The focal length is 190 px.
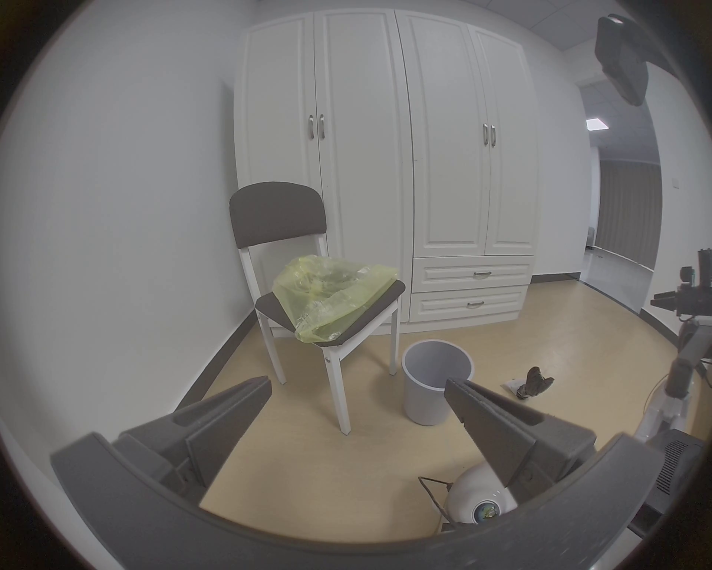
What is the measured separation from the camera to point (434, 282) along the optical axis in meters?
0.934

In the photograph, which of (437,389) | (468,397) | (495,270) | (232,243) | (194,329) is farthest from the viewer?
(232,243)

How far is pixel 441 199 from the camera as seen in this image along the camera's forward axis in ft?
2.566

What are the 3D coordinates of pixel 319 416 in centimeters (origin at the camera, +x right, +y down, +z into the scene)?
(-13.3, 48.6, 62.2)

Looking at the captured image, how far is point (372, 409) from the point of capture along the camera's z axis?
0.643 m

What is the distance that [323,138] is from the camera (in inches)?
26.81

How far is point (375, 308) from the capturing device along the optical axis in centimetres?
49.6

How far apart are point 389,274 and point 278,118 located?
2.685 feet

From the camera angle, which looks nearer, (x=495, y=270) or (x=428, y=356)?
(x=428, y=356)

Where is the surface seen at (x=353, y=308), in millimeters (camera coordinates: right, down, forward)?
(-4, 52, 436)

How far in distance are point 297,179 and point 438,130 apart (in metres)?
0.659

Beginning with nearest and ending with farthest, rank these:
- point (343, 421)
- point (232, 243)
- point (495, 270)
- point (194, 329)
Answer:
point (343, 421)
point (194, 329)
point (495, 270)
point (232, 243)

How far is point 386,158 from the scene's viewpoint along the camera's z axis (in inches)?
28.21

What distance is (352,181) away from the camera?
75.6cm

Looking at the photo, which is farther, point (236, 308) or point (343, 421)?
point (236, 308)

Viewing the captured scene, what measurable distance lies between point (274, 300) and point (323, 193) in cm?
50.0

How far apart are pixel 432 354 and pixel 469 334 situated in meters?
0.504

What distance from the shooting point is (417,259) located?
889 millimetres

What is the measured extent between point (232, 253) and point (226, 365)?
0.648m

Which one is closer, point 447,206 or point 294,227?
point 294,227

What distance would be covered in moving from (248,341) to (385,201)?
3.575ft

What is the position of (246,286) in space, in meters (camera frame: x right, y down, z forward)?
(-0.725, 0.003, 1.183)

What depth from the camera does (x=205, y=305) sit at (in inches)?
31.17
